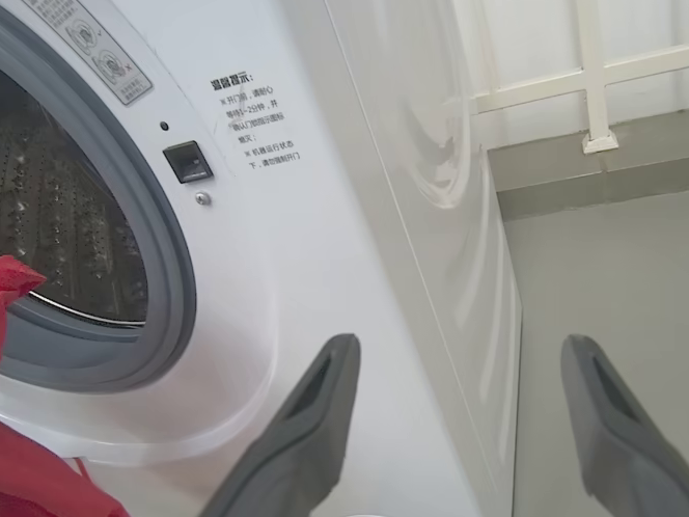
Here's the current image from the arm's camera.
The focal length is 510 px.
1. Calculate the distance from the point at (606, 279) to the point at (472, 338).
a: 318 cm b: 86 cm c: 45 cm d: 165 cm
c: 45 cm
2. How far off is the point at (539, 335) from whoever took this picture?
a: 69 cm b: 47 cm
a: 69 cm
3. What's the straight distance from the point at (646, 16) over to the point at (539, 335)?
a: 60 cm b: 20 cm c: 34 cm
a: 60 cm
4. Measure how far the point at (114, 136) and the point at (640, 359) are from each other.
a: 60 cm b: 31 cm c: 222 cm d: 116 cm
a: 60 cm
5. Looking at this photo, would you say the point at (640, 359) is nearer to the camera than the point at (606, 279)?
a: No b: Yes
b: Yes
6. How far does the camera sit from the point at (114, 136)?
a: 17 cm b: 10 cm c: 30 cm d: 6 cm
c: 30 cm
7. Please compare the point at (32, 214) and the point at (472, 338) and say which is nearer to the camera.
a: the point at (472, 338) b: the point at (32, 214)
a: the point at (472, 338)
